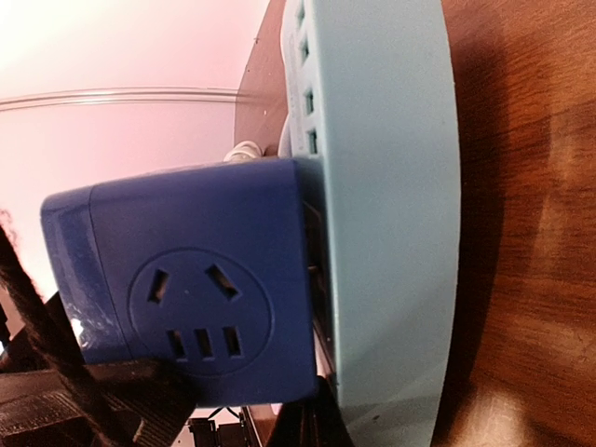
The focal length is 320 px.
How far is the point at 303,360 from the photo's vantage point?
0.067 meters

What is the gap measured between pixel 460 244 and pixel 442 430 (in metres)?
0.067

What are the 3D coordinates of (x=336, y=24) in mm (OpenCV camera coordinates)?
(7, -40, 56)

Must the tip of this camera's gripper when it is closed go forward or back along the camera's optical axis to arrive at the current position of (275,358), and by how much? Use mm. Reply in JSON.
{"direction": "back", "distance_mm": 26}

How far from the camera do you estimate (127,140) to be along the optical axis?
688 millimetres

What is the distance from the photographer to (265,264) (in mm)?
60

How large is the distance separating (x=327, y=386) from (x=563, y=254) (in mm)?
72

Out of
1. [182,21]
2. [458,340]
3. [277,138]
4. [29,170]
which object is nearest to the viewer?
[458,340]

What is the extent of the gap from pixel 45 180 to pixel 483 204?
0.883 meters

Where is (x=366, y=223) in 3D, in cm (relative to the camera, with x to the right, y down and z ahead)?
(1.3, 0.0, 6.3)

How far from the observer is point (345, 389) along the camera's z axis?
7.1 centimetres

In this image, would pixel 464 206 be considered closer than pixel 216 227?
No

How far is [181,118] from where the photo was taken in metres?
0.735

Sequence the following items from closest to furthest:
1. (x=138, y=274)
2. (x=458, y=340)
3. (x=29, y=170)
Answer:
1. (x=138, y=274)
2. (x=458, y=340)
3. (x=29, y=170)

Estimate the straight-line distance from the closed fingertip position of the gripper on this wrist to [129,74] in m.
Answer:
0.756

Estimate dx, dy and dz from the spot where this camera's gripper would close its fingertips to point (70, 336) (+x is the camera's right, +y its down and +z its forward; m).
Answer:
(-0.101, -0.005, 0.012)

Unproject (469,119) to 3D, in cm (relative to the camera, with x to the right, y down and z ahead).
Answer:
(5.0, -3.1, 8.3)

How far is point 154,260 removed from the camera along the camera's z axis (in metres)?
0.057

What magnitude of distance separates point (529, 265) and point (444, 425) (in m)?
0.065

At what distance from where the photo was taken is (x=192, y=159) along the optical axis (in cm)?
74.2

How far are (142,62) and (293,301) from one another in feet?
2.303

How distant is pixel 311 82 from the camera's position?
2.47 inches

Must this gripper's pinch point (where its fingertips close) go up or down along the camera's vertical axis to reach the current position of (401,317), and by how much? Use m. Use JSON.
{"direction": "up", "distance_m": 0.033}

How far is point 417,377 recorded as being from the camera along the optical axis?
0.240ft

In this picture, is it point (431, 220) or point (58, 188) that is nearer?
point (431, 220)

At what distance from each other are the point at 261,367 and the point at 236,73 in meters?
0.698
